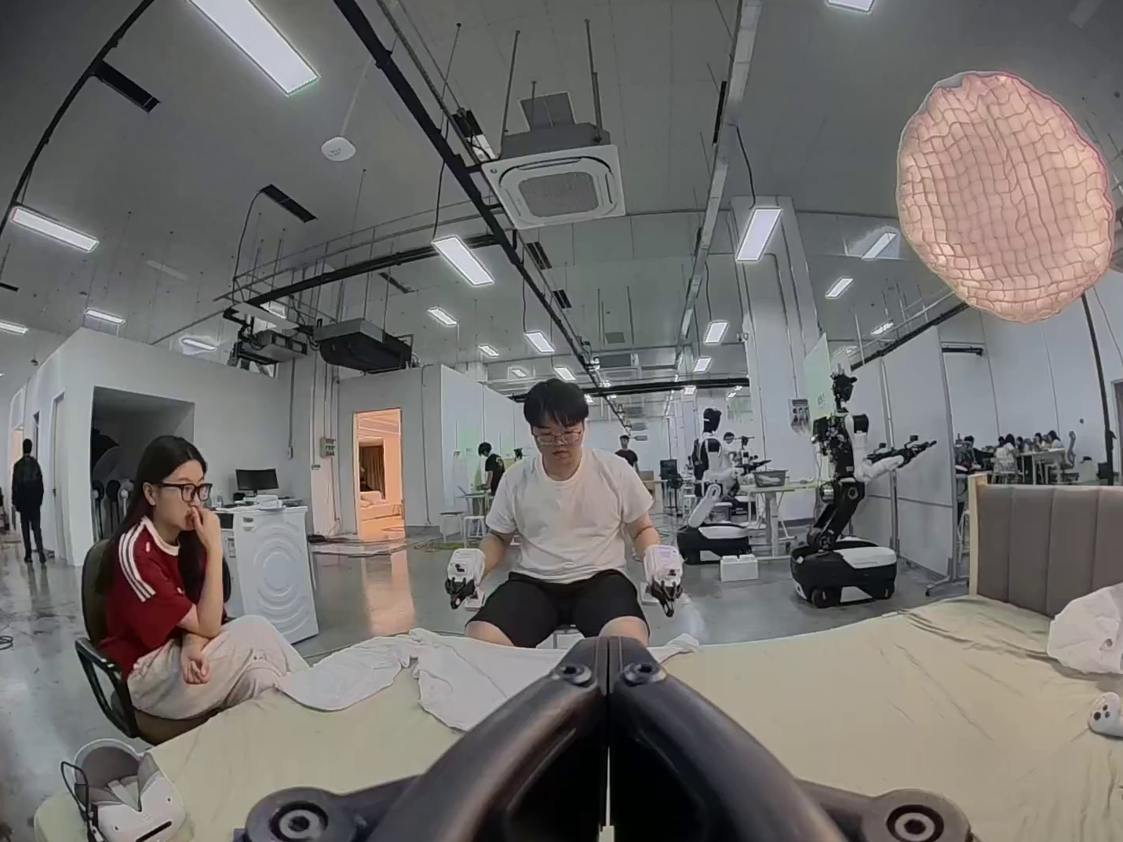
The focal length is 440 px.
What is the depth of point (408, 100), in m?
2.33
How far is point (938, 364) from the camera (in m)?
2.44
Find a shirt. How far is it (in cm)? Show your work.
Pixel: (570, 525)
Opposite edges: (489, 527), (650, 506)
Size in pixels = √((650 - 489)² + (527 - 506)²) = 162 px
Real size ≈ 57.8 cm
Depth = focal length · real size / size in pixels = 440 · 57.8 / 162 = 157.0 cm
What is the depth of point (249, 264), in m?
5.87
